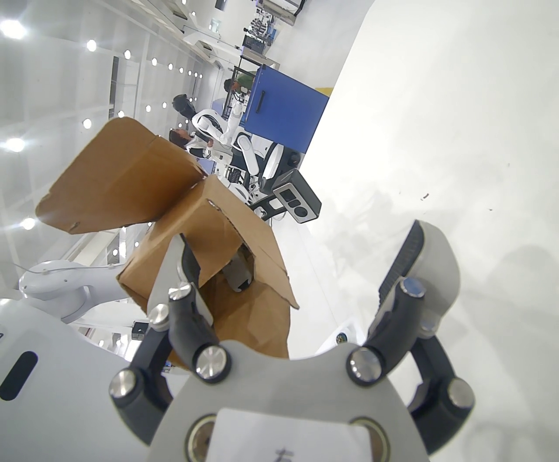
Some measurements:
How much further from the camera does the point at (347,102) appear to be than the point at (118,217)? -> 39.7 cm
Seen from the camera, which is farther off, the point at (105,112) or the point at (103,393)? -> the point at (105,112)
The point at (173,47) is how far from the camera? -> 513.6 cm
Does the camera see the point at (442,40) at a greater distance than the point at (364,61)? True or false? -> false
